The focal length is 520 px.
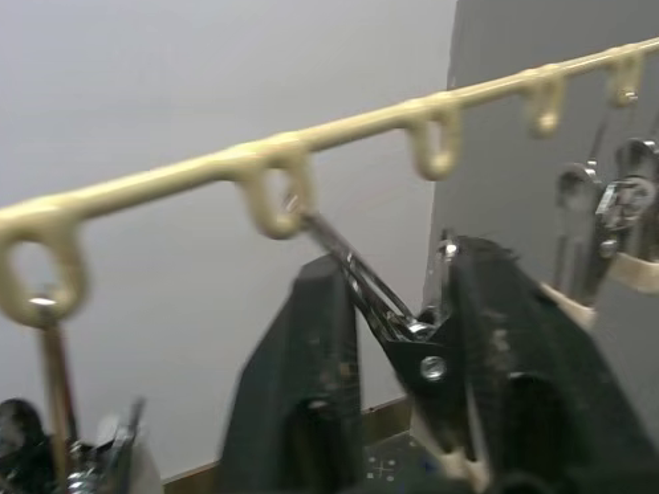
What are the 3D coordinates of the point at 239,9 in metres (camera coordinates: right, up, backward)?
(-0.120, 0.318, -0.701)

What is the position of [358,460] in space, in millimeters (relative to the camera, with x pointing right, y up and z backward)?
(4, -29, -73)

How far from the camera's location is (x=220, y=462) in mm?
65

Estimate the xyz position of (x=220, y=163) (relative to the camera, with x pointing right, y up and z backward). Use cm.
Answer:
(-1.9, 1.5, -9.4)

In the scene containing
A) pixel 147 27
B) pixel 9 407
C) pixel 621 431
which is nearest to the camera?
pixel 621 431

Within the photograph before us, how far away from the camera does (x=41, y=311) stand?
0.312 ft

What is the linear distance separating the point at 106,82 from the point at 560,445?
2.357 feet

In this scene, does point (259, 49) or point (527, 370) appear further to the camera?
point (259, 49)

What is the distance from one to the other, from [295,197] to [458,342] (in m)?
0.046

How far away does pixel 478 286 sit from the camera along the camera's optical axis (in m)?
0.084

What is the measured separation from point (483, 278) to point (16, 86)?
697 millimetres

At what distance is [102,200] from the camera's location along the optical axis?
89 millimetres

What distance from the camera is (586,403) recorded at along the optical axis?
6.3 cm

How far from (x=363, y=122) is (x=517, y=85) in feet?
0.152

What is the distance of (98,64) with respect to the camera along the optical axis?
0.657 metres

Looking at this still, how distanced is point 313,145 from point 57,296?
2.13 inches

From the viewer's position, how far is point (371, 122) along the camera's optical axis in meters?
0.111

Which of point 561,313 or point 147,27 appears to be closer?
point 561,313

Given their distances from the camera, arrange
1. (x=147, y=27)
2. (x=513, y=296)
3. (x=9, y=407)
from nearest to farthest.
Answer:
(x=513, y=296) < (x=9, y=407) < (x=147, y=27)

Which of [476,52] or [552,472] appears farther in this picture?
[476,52]

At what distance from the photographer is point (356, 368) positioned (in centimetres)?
7.9

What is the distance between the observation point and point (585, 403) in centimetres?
6.3

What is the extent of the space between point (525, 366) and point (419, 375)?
31 millimetres
